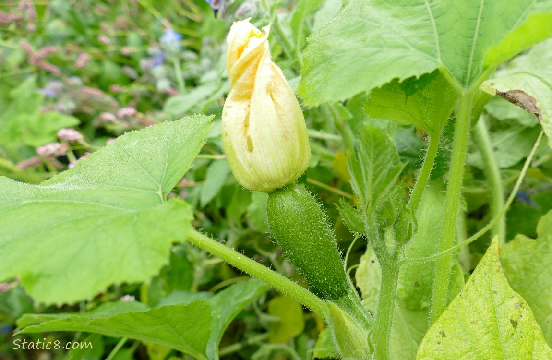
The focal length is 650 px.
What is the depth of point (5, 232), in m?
0.301
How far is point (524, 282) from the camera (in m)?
0.362
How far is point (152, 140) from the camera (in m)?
0.369
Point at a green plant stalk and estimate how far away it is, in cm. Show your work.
Position in the image: (451, 206)
Edges: (433, 322), (467, 92)
Size in the image = sqrt((467 - 433)^2 + (322 - 92)^2) = 232 px
True size: about 11.6 cm
Distance = focal length * true size / size in the image = 650 * 11.6 / 232 = 32.5 cm
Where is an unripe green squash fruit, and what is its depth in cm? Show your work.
Position in the image: (307, 240)
Edges: (280, 189), (338, 297)
Size in the image = sqrt((338 - 280)^2 + (297 - 189)^2) = 123 px
True size: about 6.6 cm
Distance = focal length * true size / size in the image = 650 * 6.6 / 123 = 34.9 cm
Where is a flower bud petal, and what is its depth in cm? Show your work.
Position in the image: (261, 116)
Edges: (245, 19), (275, 188)
Size in the image = sqrt((275 - 245)^2 + (188 - 19)^2) = 172 px
True size: about 8.6 cm
Distance = focal length * true size / size in the image = 650 * 8.6 / 172 = 32.5 cm
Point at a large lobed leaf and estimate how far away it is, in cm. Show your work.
Position in the image: (415, 102)
Edges: (366, 102), (455, 100)
Size in the image = sqrt((455 - 366)^2 + (102 - 100)^2) = 89 px
True size: about 4.6 cm
Distance = focal length * true size / size in the image = 650 * 4.6 / 89 = 33.6 cm
